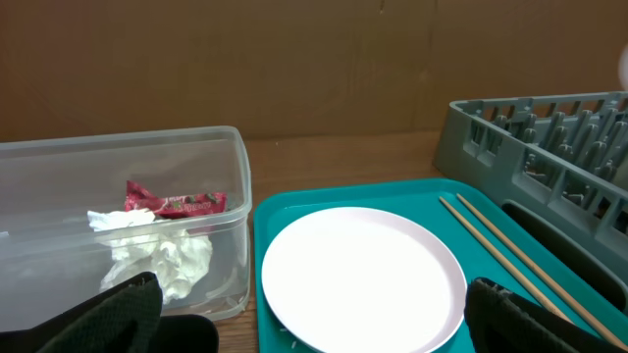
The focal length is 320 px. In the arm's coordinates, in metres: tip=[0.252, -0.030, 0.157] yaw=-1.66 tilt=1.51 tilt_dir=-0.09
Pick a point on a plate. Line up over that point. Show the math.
Plate: pixel (365, 282)
Going straight down, the gripper lands: below the image
Offset right in the image ~ 0.053 m
Offset up in the image ~ 0.147 m
Image right, in the arm's axes = (cos(yaw), sin(yaw)) = (cos(-1.66), sin(-1.66)) = (-0.089, -0.996)
Image up, in the arm's axes = (-sin(yaw), cos(yaw)) = (0.996, -0.089)
Move = offset right * image right + offset up * image up = 0.053 * (-0.089, -0.996) + 0.147 * (0.996, -0.089) = (0.142, -0.066) m
New position = tip + move = (0.252, -0.030) + (0.142, -0.066) = (0.394, -0.096) m
Length of the move = sqrt(0.142**2 + (-0.066)**2) = 0.157 m
Already lined up (within 0.02 m)? 0.157 >= 0.02, so no
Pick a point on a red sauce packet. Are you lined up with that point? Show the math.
Red sauce packet: pixel (173, 207)
Going straight down, the gripper lands: below the image
Offset right in the image ~ -0.149 m
Offset up in the image ~ 0.216 m
Image right, in the arm's axes = (cos(yaw), sin(yaw)) = (cos(-1.66), sin(-1.66)) = (-0.089, -0.996)
Image up, in the arm's axes = (-sin(yaw), cos(yaw)) = (0.996, -0.089)
Move = offset right * image right + offset up * image up = -0.149 * (-0.089, -0.996) + 0.216 * (0.996, -0.089) = (0.228, 0.129) m
New position = tip + move = (0.252, -0.030) + (0.228, 0.129) = (0.480, 0.099) m
Length of the move = sqrt(0.228**2 + 0.129**2) = 0.262 m
Lined up (within 0.02 m)? 0.262 >= 0.02, so no
